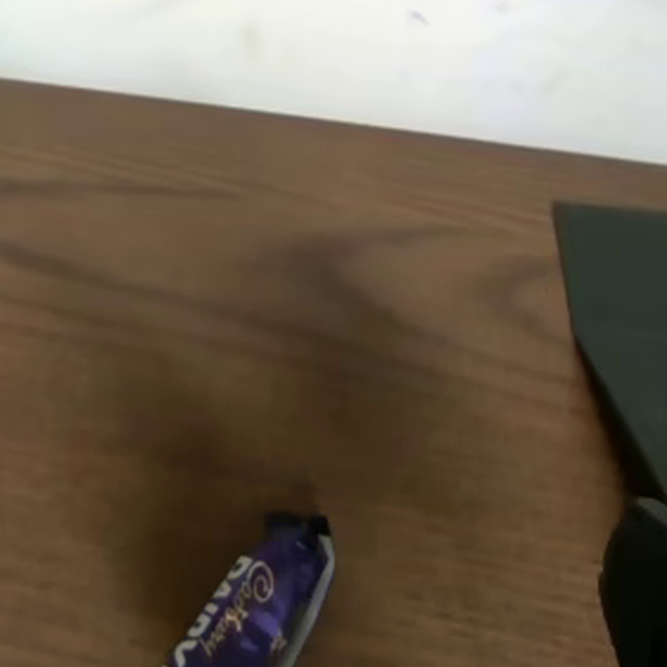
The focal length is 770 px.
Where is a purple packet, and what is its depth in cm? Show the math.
Pixel: (236, 653)
Opposite edges: (218, 591), (299, 648)
Apparent size = √((299 − 218)² + (648 − 591)²) = 99 px
Real size ≈ 3.2 cm
Depth = focal length × real size ÷ apparent size = 770 × 3.2 ÷ 99 = 24.9 cm
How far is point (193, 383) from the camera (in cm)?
32.5
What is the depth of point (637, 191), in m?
0.400
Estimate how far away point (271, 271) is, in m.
0.362
